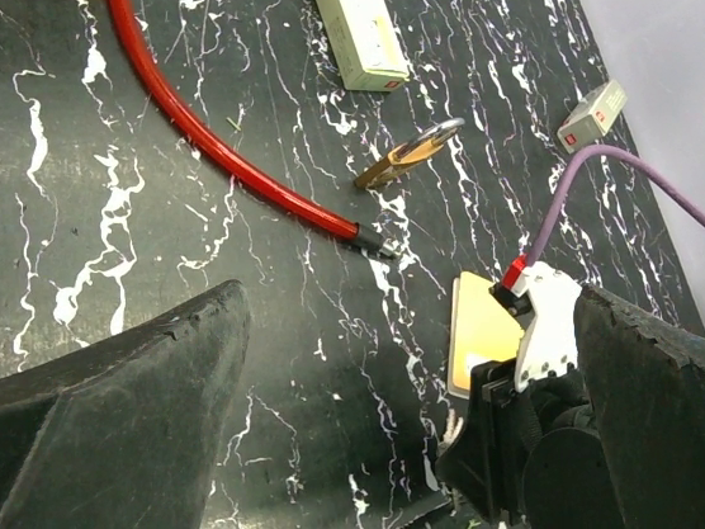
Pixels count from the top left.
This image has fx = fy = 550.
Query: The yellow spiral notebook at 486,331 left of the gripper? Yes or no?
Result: no
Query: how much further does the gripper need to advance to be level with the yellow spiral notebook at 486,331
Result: 16.0 centimeters more.
